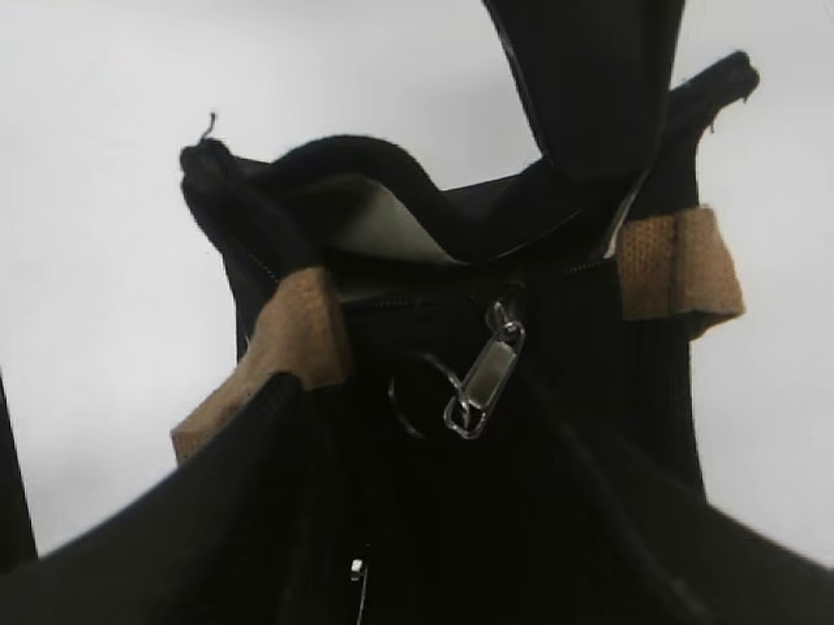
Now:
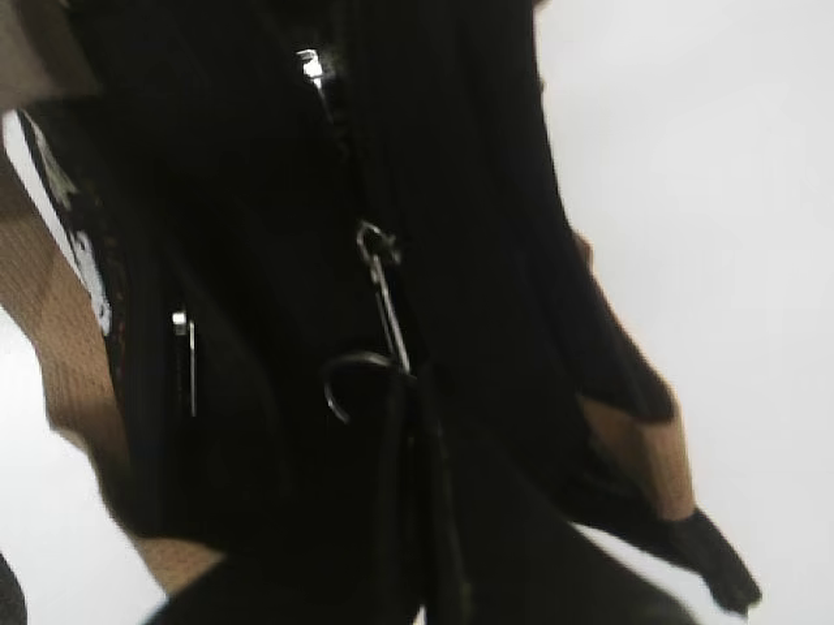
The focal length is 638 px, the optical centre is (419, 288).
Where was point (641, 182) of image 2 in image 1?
[755, 445]
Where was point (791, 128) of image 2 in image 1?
out of view
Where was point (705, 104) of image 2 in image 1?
[816, 373]
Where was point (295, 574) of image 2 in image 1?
on the gripper
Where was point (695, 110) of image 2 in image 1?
[805, 377]
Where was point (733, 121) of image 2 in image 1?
out of view
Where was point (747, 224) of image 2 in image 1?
out of view
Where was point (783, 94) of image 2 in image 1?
out of view
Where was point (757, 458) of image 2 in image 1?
out of view
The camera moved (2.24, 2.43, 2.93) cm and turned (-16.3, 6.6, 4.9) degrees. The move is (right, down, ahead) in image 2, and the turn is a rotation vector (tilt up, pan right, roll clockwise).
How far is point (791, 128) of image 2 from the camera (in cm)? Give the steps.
In image 1: out of view, so can't triangulate
Estimated depth ~ 37.2 cm
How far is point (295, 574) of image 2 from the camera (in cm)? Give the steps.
In image 1: it moves with the camera, so can't triangulate
Estimated depth ~ 6.2 cm
